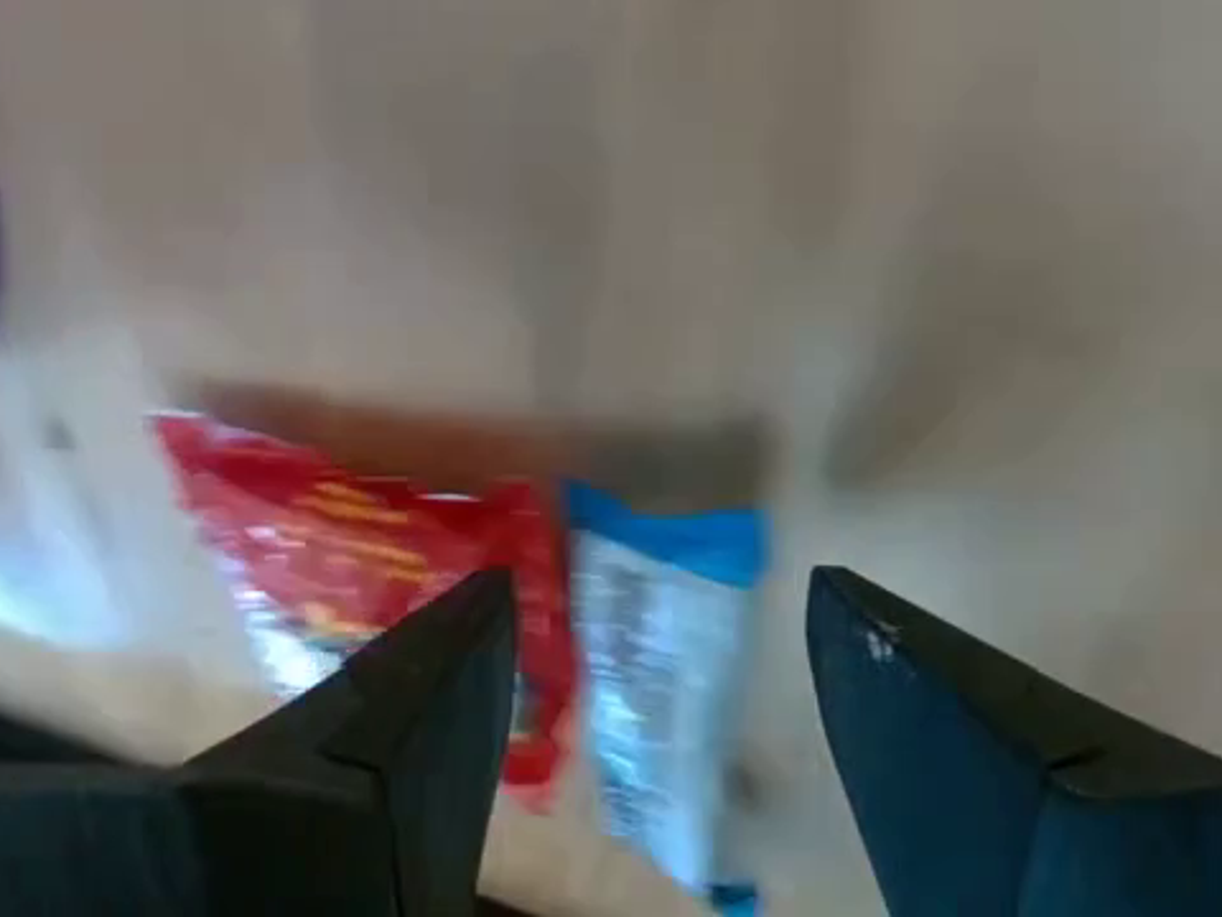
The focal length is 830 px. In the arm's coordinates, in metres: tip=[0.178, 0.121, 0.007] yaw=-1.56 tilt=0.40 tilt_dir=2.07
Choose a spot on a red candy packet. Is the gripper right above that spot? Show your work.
Red candy packet: pixel (344, 546)
Where the gripper would land: (686, 579)
Offset right in the picture ≈ -0.058 m
Offset up in the picture ≈ -0.008 m, ignoring height (the point only appears above the landing spot because of the viewpoint)
Picture right, in the arm's axes = (cos(yaw), sin(yaw)) = (cos(-1.56), sin(-1.56)) = (0.011, -1.000)
Picture up, in the arm's axes = (-sin(yaw), cos(yaw)) = (1.000, 0.011)
Move = offset right × picture right + offset up × picture up = -0.058 × (0.011, -1.000) + (-0.008) × (1.000, 0.011) = (-0.009, 0.058) m
Goal = tip + move = (0.178, 0.121) + (-0.009, 0.058) = (0.169, 0.179) m
Distance to move = √((-0.009)² + 0.058²) = 0.059 m
Lined up (within 0.02 m)? 0.059 ≥ 0.02, so no
